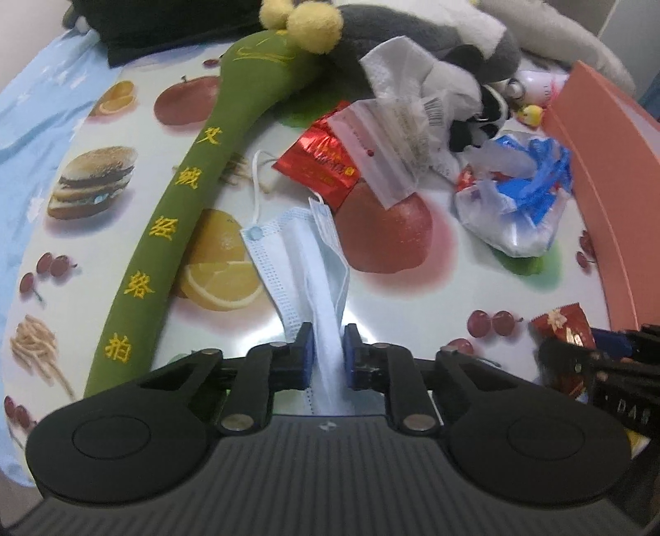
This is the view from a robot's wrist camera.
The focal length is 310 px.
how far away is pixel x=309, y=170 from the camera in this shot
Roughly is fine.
The camera is 0.22 meters from pixel x=309, y=170.

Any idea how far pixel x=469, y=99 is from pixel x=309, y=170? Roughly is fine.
About 0.15 meters apart.

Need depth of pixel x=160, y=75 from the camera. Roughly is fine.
Maybe 0.28 meters.

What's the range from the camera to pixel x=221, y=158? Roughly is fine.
Estimated at 0.20 meters.

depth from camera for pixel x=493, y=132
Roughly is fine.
0.26 meters.

